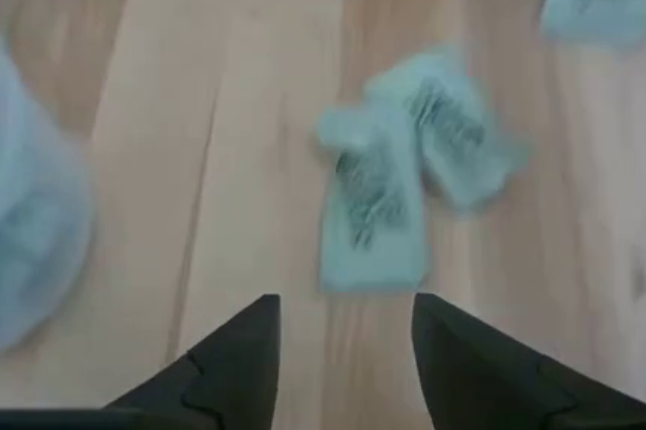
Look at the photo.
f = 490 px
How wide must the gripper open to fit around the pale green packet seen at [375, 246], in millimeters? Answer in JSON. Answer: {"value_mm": 32}
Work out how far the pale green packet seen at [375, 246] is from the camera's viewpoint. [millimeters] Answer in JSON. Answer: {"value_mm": 161}
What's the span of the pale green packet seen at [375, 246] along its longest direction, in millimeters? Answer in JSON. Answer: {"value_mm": 66}
